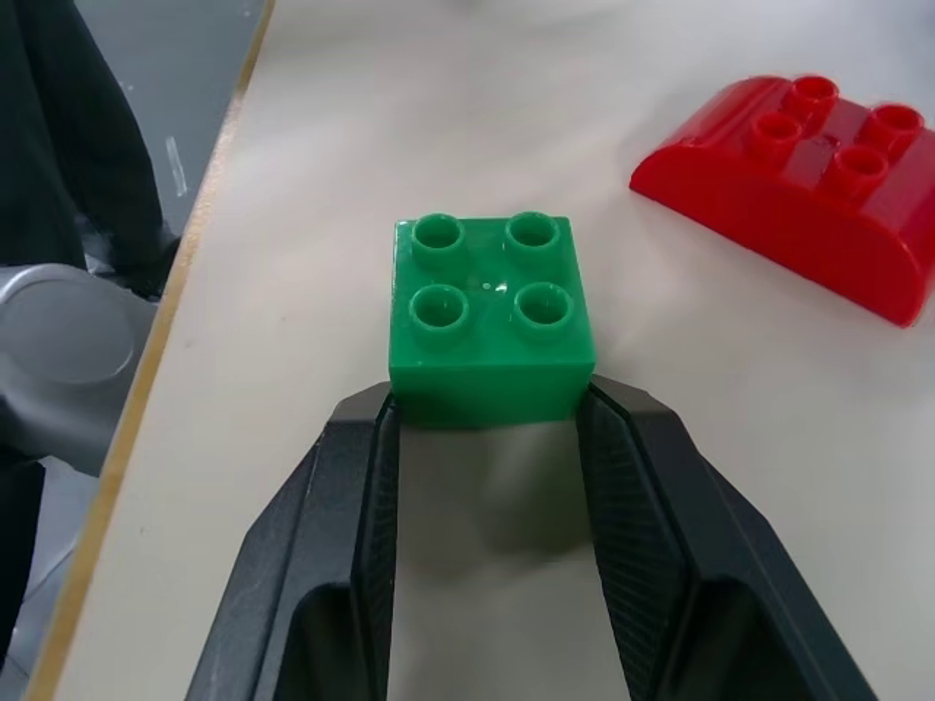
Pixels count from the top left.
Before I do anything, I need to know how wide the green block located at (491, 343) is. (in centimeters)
Something like 3 centimeters.
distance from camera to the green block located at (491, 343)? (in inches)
Estimated at 3 inches.
